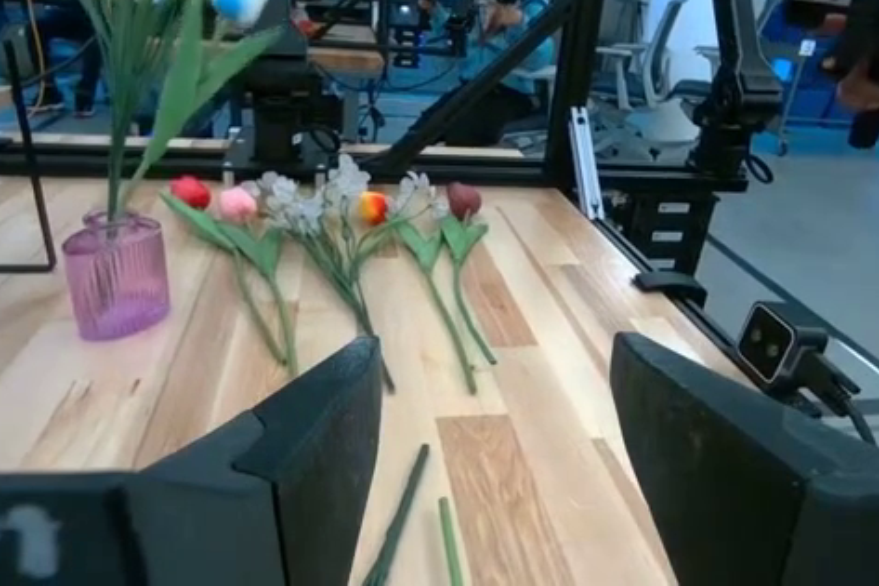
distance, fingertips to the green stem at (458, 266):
44.4 cm.
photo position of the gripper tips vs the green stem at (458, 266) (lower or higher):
Lower.
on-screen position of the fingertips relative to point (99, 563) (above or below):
Above.
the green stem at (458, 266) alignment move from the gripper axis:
0.3 cm left / 14.2 cm down.
